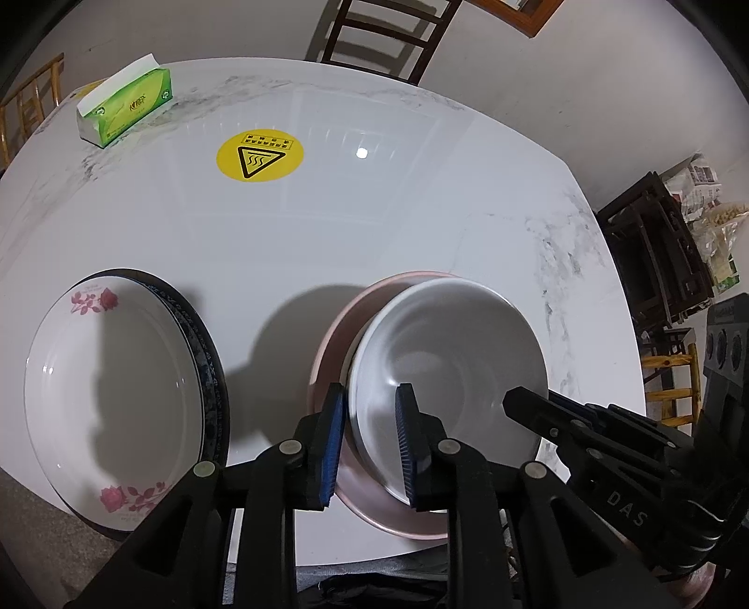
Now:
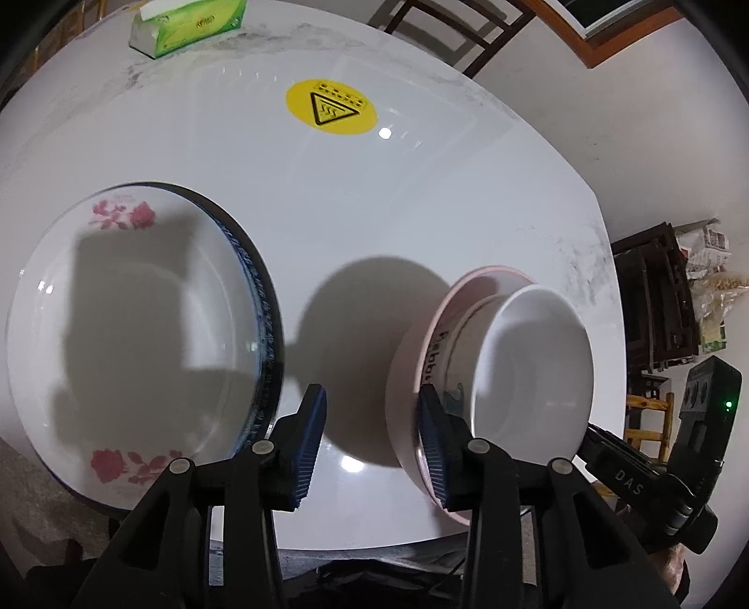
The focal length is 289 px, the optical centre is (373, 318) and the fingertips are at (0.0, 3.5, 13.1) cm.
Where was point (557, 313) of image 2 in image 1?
[478, 300]
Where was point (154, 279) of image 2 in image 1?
[125, 346]
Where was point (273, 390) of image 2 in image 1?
[224, 425]
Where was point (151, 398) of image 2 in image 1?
[137, 439]
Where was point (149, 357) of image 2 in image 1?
[131, 407]
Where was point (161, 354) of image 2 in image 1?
[139, 403]
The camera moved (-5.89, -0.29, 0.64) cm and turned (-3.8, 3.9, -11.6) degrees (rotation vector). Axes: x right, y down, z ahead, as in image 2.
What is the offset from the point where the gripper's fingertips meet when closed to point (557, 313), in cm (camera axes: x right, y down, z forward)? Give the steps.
Match in image 1: (478, 300)
Lens distortion: too large to triangulate
Depth ≈ 15.4 cm
Right of the camera ≈ 11.6 cm
Down from the camera ≈ -0.3 cm
Offset = (right, down, depth) - fingertips = (11.6, -0.3, 15.4) - (0.0, 3.5, 13.1) = (11.6, -3.8, 2.3) cm
Would the fingertips close on that exact spot? no
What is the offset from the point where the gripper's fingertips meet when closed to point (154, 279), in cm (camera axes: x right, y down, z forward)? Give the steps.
Match in image 1: (125, 346)
Lens distortion: too large to triangulate
Depth ≈ 13.6 cm
Right of the camera ≈ -13.2 cm
Down from the camera ≈ -2.4 cm
Offset = (right, down, depth) - fingertips = (-13.2, -2.4, 13.6) - (0.0, 3.5, 13.1) = (-13.2, -5.9, 0.5) cm
Would the fingertips close on that exact spot? no
